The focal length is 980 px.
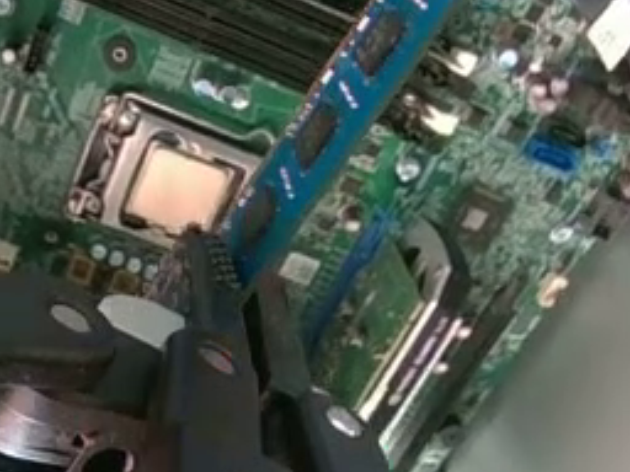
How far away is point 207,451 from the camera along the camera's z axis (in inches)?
3.94

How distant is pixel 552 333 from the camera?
405mm

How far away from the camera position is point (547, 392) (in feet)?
1.289

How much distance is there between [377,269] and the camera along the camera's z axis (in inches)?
14.28

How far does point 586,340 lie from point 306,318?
0.105m

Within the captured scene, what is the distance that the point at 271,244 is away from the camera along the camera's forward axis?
6.51 inches

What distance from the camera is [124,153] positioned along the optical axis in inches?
14.01

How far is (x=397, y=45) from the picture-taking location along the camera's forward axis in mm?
163

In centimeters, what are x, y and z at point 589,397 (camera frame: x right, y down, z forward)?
(9.8, 5.9, 36.9)

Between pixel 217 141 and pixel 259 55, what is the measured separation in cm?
3.4

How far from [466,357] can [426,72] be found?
0.120m

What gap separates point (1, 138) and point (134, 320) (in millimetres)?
242

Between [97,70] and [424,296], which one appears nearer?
[424,296]

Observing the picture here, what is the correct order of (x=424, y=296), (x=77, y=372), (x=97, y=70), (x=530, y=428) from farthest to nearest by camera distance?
(x=530, y=428)
(x=97, y=70)
(x=424, y=296)
(x=77, y=372)

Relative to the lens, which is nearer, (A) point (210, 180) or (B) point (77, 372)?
(B) point (77, 372)

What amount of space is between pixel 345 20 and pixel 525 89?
71 mm

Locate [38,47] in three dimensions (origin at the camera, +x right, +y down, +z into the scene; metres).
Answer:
(-0.096, -0.065, 0.338)

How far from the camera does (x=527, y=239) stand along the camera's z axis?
39.4 centimetres

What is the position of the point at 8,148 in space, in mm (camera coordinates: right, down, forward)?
(-113, -33, 354)

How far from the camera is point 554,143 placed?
1.230ft

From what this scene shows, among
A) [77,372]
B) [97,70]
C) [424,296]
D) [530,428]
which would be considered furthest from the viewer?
[530,428]
